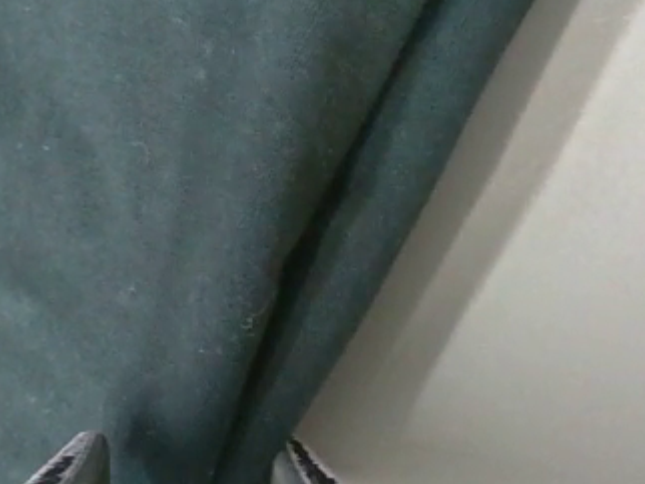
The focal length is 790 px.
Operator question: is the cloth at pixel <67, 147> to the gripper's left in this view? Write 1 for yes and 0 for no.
1
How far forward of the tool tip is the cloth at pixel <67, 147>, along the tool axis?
About 3.3cm
